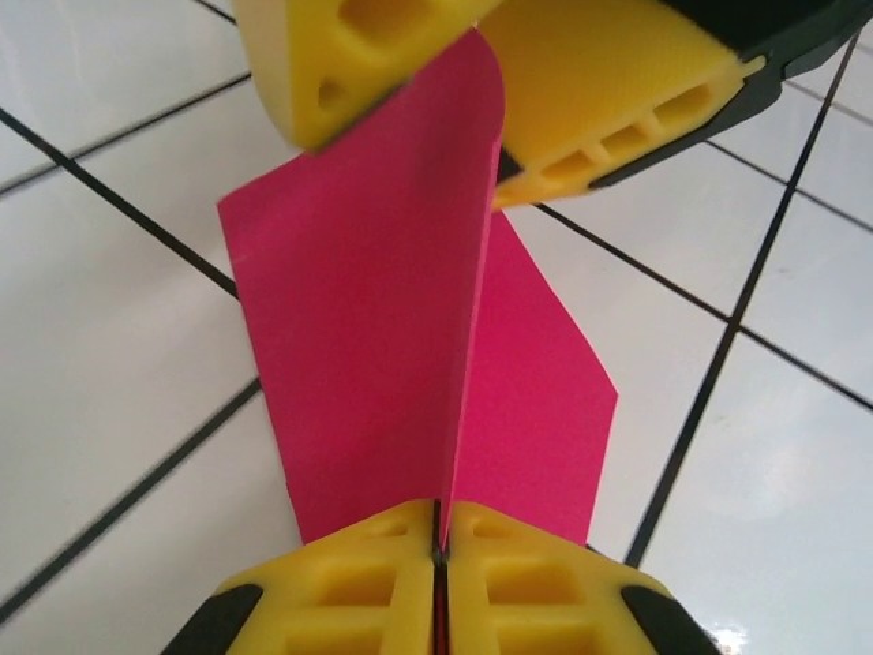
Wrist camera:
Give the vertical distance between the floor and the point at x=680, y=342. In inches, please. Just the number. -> 0.0
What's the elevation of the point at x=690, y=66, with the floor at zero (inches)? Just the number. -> 3.5
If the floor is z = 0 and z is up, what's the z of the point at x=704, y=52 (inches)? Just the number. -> 3.6
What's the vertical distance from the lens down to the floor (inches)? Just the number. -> 5.0
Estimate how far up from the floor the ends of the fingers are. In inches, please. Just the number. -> 1.3
